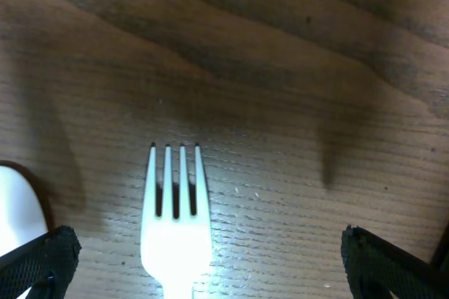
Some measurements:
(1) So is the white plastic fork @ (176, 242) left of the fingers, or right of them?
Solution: left
